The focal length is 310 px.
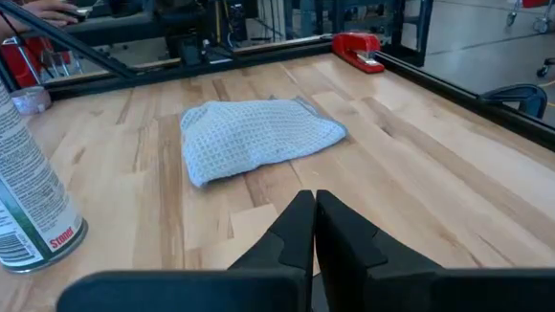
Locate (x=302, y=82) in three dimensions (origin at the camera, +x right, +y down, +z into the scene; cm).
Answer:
(5.0, -14.4, 61.3)

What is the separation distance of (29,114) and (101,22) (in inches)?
28.53

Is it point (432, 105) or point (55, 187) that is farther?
point (432, 105)

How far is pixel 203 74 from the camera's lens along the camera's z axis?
2.365 feet

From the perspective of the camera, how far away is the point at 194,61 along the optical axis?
72.8 cm

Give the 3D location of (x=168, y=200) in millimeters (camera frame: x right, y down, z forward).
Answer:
(-119, 49, 345)

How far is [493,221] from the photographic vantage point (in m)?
0.28

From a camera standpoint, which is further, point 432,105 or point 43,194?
point 432,105

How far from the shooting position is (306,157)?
1.284 feet

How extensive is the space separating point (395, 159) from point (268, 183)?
156 millimetres

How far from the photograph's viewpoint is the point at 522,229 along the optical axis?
275mm

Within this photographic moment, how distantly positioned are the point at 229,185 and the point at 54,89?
0.55m

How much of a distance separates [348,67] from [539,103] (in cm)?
34.5

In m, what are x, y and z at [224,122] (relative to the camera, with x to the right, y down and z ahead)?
(-0.064, -0.040, 0.380)

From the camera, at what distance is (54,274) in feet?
0.90

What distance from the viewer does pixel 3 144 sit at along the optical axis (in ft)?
0.79

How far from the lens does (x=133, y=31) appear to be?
1170 mm

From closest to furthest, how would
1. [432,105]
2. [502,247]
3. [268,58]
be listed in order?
1. [502,247]
2. [432,105]
3. [268,58]

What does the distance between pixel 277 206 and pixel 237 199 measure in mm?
46

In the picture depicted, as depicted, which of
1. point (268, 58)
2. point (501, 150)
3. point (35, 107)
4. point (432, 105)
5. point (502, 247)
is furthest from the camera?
point (268, 58)

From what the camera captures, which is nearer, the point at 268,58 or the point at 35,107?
the point at 35,107

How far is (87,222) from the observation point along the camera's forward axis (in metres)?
0.33

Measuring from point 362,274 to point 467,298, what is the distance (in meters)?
0.03
